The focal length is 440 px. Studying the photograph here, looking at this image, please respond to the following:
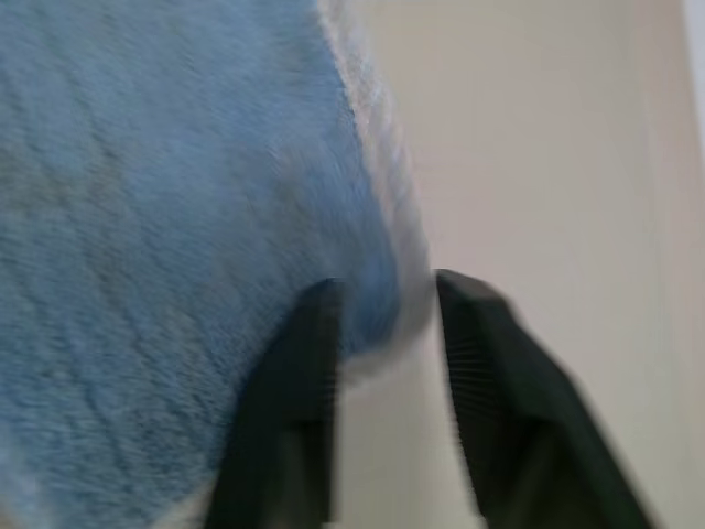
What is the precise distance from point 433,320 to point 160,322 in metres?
0.062

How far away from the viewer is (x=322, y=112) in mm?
98

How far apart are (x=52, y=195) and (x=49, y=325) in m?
0.022

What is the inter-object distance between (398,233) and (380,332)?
0.025 meters

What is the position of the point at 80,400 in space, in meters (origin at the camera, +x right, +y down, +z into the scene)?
(-0.042, 0.021, 0.067)

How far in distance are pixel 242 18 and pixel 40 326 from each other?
0.073 m

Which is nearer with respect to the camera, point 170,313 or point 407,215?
point 170,313

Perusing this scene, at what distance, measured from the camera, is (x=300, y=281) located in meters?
0.091

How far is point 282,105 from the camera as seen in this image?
94 mm

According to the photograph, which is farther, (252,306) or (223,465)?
(252,306)

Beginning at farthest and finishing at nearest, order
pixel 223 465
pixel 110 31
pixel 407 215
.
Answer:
pixel 407 215
pixel 110 31
pixel 223 465

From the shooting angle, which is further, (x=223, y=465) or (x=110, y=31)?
(x=110, y=31)

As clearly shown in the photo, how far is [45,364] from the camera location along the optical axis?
66 mm

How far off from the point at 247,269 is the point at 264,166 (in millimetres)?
22

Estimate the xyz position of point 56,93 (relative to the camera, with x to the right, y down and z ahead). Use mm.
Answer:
(-49, -29, 73)

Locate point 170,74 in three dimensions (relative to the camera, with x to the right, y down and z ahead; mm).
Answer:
(-35, -38, 86)

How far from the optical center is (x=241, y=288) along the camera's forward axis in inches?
3.35

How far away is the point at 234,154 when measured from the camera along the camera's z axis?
8.8cm

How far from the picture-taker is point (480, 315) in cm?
7.4

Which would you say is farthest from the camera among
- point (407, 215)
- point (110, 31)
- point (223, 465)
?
point (407, 215)

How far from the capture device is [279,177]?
92 mm

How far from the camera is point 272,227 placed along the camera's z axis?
0.091 m
